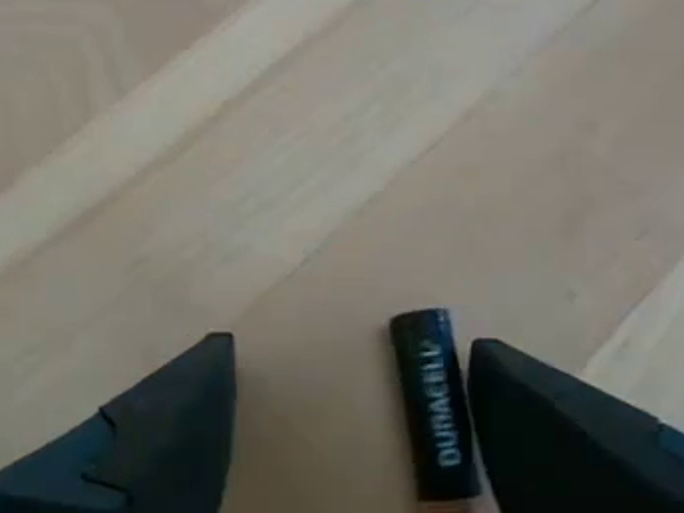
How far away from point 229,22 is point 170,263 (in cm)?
4.8

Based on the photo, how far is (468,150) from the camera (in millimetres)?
121

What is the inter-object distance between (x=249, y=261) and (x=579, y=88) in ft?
0.24

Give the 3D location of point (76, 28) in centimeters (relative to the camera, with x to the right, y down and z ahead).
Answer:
(-5.0, -4.3, 11.5)

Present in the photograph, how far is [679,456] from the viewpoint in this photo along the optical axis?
6.8cm

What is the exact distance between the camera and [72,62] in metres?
0.11

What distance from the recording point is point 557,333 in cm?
11.5

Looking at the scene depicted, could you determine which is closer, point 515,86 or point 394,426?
point 394,426

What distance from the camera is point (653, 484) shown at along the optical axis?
63mm

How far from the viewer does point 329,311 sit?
109 millimetres

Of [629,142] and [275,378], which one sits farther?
[629,142]

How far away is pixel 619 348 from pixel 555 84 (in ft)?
0.17

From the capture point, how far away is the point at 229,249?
10.9 centimetres

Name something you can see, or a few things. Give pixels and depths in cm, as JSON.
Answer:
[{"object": "single black-and-copper battery", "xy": [438, 444], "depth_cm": 10.2}]

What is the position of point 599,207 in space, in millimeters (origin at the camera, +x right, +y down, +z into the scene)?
(46, -9, 123)

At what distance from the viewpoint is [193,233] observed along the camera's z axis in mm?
109

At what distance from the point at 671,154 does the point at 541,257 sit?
1.36 inches
